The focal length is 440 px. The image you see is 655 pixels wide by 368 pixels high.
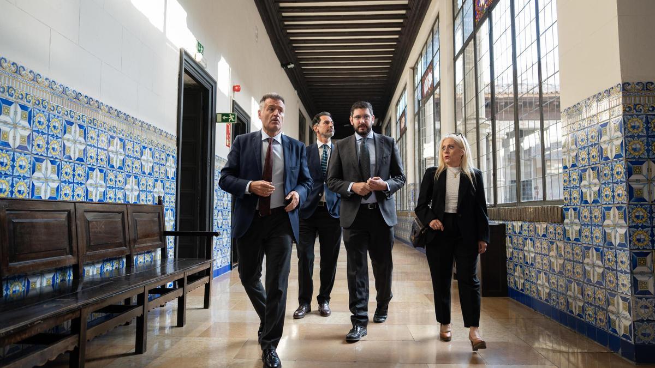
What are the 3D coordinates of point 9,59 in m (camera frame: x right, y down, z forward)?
(-1.56, -0.61, 2.15)

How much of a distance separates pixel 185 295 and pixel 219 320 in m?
0.35

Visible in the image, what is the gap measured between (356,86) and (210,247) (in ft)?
37.7

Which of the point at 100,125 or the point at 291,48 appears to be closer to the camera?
the point at 100,125

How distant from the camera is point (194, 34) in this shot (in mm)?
4727

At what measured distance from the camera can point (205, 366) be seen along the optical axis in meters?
2.34

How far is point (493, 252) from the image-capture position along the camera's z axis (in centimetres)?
436

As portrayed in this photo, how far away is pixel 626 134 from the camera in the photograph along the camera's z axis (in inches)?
98.1

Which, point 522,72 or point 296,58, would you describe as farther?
point 296,58

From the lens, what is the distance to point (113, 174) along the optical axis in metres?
3.10

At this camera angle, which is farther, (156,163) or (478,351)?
(156,163)

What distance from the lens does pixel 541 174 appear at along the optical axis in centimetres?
389

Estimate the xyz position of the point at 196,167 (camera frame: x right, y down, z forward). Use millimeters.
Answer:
(-1584, -198, 5293)

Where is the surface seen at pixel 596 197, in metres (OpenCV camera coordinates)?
(1.68, 0.09, 2.74)

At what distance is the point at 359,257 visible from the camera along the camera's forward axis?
2.95 m

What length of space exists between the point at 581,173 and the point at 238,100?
4.96 m

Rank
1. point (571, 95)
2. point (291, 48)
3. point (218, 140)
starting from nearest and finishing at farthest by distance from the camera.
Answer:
point (571, 95)
point (218, 140)
point (291, 48)

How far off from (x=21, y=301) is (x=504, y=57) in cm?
483

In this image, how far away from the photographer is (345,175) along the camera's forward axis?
310 cm

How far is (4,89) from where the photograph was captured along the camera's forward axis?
2105 mm

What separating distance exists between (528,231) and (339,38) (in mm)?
7559

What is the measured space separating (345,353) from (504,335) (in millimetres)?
1163

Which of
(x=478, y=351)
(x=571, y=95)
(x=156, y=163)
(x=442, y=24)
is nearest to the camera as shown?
(x=478, y=351)
